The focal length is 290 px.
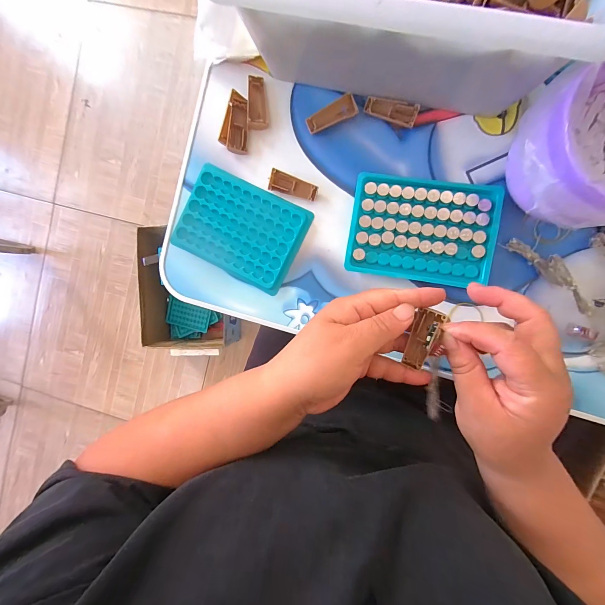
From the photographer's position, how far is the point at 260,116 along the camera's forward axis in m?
0.302

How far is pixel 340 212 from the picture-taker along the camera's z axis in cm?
29.9

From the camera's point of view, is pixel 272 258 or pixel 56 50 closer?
pixel 272 258

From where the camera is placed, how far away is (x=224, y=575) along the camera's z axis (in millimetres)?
155

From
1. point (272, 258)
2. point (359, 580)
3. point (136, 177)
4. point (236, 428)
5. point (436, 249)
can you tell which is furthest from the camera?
point (136, 177)

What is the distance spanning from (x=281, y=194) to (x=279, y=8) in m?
0.136

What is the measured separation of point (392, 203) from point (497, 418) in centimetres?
19.4

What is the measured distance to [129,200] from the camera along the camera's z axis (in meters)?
0.883

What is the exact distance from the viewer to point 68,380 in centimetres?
94.8

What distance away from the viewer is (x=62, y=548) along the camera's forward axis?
171mm

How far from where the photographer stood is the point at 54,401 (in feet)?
3.122

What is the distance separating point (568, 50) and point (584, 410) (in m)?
0.296

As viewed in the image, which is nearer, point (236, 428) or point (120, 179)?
point (236, 428)

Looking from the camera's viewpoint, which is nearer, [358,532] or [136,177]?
[358,532]

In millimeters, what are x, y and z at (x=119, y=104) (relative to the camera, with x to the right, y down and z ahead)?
(-550, -596, 883)

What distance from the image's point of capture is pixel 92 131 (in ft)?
2.919

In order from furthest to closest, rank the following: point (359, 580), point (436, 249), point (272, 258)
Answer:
1. point (272, 258)
2. point (436, 249)
3. point (359, 580)

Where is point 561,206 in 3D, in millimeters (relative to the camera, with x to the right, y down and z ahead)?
(189, -70, 214)

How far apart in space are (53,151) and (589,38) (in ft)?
4.026

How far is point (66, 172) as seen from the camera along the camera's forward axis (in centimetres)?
90.0

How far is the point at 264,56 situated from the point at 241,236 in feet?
0.547

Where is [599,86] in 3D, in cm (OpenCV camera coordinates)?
(23.0, -16.8, 22.8)

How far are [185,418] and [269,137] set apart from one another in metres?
0.280
